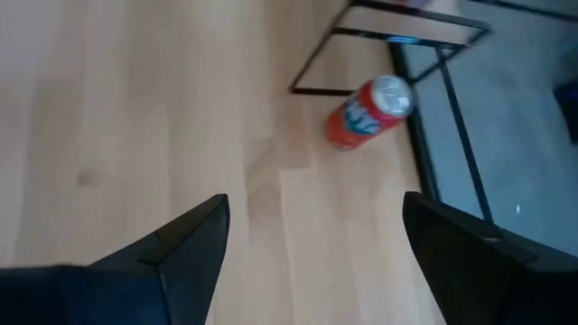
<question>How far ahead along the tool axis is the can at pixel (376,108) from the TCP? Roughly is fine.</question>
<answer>25cm</answer>
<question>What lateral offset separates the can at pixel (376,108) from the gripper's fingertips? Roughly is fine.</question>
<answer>right by 9cm</answer>
